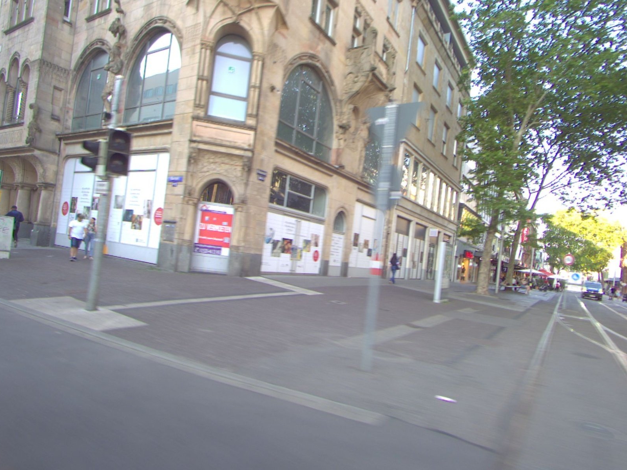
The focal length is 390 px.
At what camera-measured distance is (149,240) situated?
48.3 ft

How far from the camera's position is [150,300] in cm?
863

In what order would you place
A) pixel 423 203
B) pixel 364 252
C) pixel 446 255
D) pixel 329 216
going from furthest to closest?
pixel 423 203, pixel 364 252, pixel 329 216, pixel 446 255

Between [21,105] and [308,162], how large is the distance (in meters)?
14.9

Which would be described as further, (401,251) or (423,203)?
(423,203)

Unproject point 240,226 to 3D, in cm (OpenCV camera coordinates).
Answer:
(-258, -27, 1359)

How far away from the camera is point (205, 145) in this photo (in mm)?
12920

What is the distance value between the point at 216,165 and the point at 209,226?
2.15m

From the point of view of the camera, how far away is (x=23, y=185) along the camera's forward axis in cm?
2012

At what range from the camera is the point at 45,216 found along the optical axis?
61.4ft

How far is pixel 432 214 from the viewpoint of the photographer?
101 feet

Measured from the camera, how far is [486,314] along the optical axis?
14.7m

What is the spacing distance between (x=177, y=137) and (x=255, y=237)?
4.30 m

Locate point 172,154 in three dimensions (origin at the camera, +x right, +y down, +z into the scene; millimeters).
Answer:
(-4925, -2719, 13642)

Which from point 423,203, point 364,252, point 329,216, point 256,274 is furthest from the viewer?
point 423,203

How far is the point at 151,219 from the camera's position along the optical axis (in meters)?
14.7

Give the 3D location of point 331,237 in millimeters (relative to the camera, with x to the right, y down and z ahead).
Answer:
(882, 151, 18820)

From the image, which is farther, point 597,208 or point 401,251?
point 597,208

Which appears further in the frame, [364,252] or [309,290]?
[364,252]

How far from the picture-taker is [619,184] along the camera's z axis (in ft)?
94.0

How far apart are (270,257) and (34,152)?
1239cm

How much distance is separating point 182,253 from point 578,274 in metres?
20.5

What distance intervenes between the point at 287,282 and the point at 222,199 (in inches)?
595
